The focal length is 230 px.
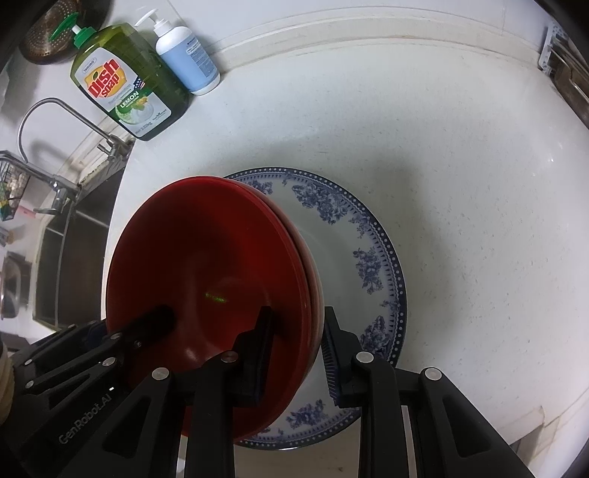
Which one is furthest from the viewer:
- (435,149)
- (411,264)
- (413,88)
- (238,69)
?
(238,69)

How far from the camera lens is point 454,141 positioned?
6.87 inches

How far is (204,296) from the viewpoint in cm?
14.5

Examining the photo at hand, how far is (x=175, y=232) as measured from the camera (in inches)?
5.00

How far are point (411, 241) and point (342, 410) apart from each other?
0.426 feet

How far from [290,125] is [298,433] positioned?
0.906 ft

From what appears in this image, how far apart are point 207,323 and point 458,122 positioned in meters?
0.30

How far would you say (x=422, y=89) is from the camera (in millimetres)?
204

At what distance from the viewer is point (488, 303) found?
128mm

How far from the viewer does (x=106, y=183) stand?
37.7cm

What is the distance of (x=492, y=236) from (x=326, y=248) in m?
0.14

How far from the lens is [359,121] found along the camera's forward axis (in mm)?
207

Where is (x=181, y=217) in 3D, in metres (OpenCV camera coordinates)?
(-0.064, -0.013, 0.121)

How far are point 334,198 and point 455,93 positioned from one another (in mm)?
229

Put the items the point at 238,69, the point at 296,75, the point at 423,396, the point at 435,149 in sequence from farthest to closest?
the point at 238,69, the point at 296,75, the point at 435,149, the point at 423,396

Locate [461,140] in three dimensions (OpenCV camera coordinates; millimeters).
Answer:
(166, -101, 172)

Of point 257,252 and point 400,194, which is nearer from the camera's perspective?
point 257,252

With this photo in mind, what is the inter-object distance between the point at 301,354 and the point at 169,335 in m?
0.10

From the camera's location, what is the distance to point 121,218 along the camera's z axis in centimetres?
27.1

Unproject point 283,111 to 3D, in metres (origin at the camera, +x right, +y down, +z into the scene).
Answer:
(-0.013, -0.147, 0.239)

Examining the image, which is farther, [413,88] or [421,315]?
[413,88]

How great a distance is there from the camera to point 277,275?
0.12 metres

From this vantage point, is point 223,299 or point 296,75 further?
point 296,75
